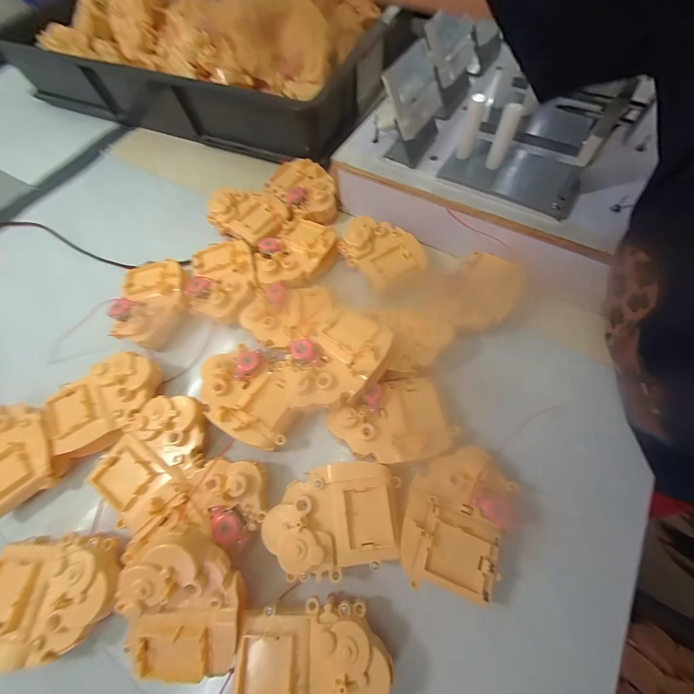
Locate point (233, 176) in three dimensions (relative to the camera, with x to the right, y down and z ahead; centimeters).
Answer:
(-17.2, -25.9, 46.5)

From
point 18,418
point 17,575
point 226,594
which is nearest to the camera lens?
point 226,594

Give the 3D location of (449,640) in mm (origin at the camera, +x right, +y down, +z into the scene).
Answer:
(73, 209, 218)

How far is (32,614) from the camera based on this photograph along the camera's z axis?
0.211 metres

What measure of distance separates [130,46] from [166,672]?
0.753 metres

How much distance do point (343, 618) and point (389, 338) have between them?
19.4cm

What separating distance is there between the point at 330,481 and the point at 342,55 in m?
0.553

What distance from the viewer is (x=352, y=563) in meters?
0.212

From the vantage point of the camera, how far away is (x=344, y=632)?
19.0 centimetres

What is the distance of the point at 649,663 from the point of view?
2.275 feet

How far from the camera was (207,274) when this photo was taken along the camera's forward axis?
332 mm

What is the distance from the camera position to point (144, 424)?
0.260 m

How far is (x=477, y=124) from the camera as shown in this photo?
30.7 centimetres

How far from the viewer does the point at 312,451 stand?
0.904 feet

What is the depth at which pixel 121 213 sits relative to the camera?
468 millimetres

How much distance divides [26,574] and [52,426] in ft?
0.356

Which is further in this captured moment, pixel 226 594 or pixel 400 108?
pixel 400 108

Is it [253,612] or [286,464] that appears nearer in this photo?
[253,612]

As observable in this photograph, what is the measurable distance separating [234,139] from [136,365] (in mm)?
376

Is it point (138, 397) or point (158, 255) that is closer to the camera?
point (138, 397)

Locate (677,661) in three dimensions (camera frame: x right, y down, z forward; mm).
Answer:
(755, 718, 700)

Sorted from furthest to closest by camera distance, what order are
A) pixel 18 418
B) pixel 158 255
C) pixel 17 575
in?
pixel 158 255 → pixel 18 418 → pixel 17 575

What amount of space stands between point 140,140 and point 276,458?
54.5cm
